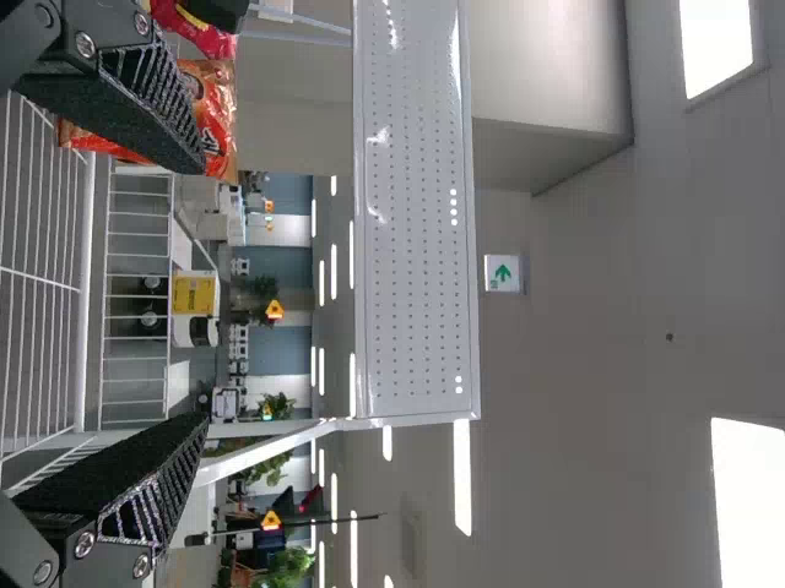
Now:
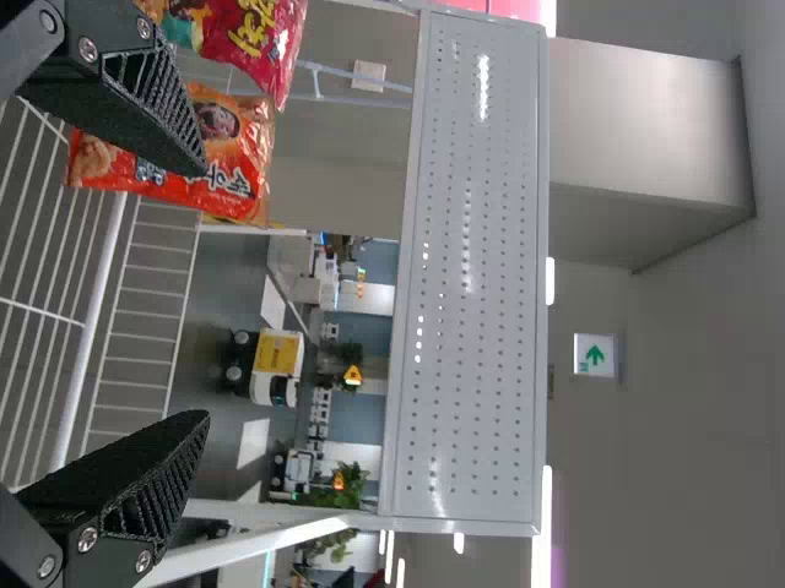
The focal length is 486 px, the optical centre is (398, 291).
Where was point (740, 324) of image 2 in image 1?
[620, 238]
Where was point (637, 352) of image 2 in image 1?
[538, 267]
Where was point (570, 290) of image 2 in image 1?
[481, 216]
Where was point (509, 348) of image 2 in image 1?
[448, 279]
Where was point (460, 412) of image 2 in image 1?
[413, 333]
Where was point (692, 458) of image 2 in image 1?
[583, 353]
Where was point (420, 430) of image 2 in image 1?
[383, 349]
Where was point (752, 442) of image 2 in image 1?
[628, 335]
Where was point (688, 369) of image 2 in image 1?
[580, 279]
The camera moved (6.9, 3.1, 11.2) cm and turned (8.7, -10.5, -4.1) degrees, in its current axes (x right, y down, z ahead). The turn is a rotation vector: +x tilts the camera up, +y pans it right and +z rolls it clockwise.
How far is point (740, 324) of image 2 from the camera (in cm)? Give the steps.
In image 1: (620, 238)
Lens distortion: small
Without the rotation = (620, 238) rotated by (-8.7, 10.5, 4.1) degrees = (739, 332)
Parallax in y = 332 - 324 = 8 px, too small to triangulate
Estimated depth ≈ 179.4 cm
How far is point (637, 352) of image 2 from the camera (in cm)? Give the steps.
In image 1: (538, 267)
Lens distortion: small
Without the rotation = (538, 267) rotated by (-8.7, 10.5, 4.1) degrees = (641, 356)
Parallax in x = 641 - 637 = 4 px, too small to triangulate
Estimated depth ≈ 244.1 cm
